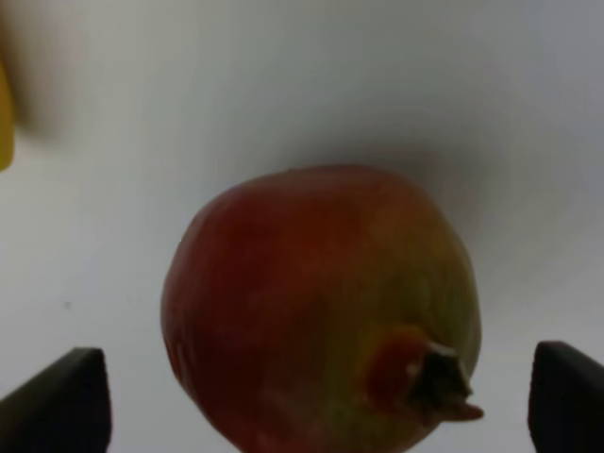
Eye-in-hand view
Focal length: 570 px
Prompt: Answer this for the image: the point at (20, 157) closer to the camera than the pomegranate at (321, 302)?
Response: No.

Prompt: Let me know the depth of the point at (334, 278).
Response: 109 millimetres.

Prompt: Compare the depth of the point at (87, 367) and the point at (179, 395). Which is farther?
Response: The point at (179, 395).

